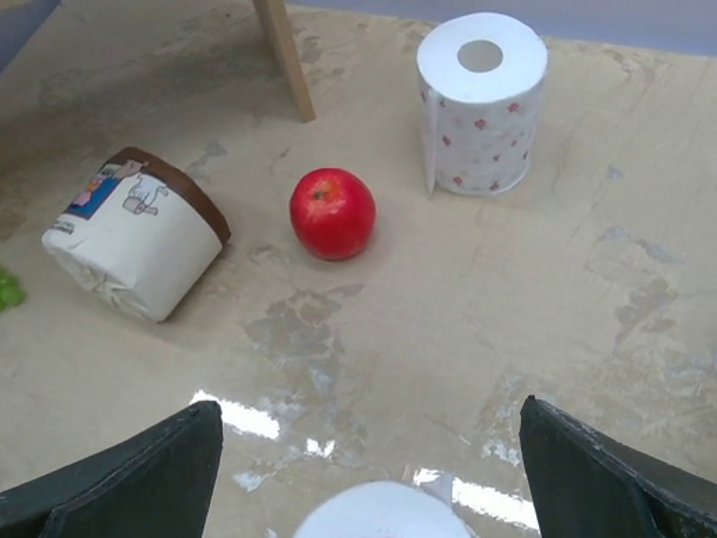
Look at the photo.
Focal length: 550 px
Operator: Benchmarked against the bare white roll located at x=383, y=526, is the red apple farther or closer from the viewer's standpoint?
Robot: farther
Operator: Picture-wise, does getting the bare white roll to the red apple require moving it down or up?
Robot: up
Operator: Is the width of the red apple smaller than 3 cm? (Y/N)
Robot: N
